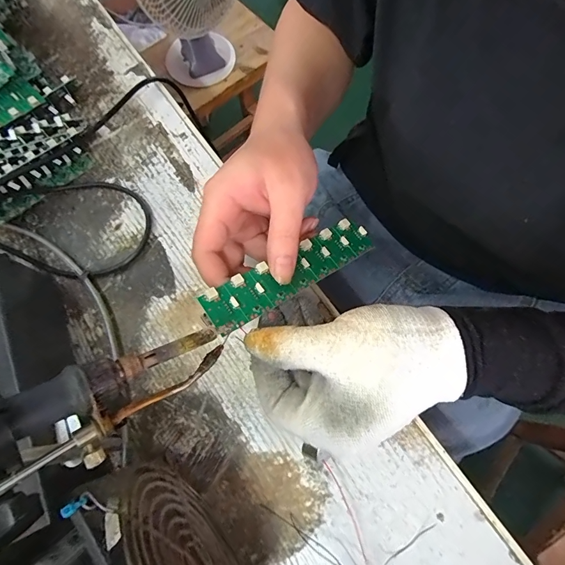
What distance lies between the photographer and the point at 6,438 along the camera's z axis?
0.443 ft

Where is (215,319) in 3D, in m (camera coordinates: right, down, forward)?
(-0.042, 0.023, 0.220)

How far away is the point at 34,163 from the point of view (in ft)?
0.986

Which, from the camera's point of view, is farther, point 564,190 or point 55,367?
point 55,367

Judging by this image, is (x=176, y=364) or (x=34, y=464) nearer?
(x=34, y=464)

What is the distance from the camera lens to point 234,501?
0.252 meters

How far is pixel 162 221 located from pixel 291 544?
26.8 centimetres

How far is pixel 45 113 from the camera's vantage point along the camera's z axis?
0.348 m

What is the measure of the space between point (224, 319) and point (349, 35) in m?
0.298

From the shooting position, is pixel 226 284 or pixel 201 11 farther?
pixel 201 11

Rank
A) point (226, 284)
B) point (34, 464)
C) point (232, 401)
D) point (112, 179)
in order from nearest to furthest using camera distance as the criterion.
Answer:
point (34, 464)
point (226, 284)
point (232, 401)
point (112, 179)

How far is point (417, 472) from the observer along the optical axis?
25.0 cm

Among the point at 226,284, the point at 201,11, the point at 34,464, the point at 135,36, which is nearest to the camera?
the point at 34,464

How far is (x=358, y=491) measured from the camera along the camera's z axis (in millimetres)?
247

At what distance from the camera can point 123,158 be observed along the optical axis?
0.340 m

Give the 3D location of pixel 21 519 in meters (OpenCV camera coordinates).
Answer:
(-0.101, 0.092, 0.140)

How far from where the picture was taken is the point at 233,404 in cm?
27.0

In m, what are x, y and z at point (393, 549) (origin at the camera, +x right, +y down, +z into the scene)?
(0.072, 0.174, 0.235)

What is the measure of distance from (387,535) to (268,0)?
2081 mm

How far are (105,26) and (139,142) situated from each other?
6.43 inches

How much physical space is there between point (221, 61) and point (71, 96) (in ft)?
1.638

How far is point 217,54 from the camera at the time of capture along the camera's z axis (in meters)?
0.749

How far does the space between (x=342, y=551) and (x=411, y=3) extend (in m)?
0.379
